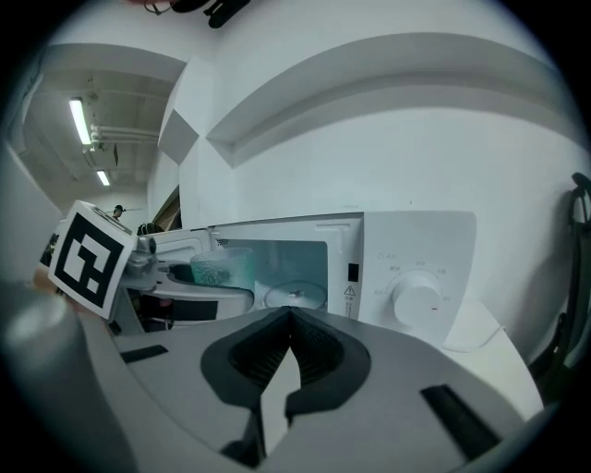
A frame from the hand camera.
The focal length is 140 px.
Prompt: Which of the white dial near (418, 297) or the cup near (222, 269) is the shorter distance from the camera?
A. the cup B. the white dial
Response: B

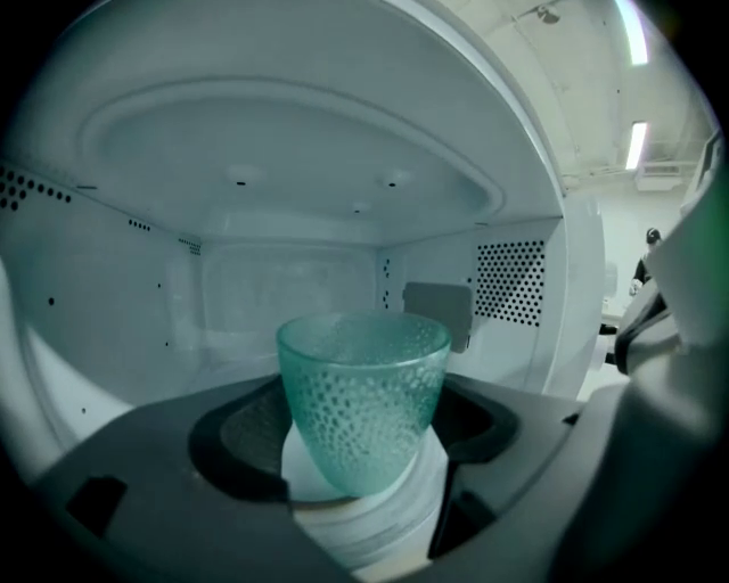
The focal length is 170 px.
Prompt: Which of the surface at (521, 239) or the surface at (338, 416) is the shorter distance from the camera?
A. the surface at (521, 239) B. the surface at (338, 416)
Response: B

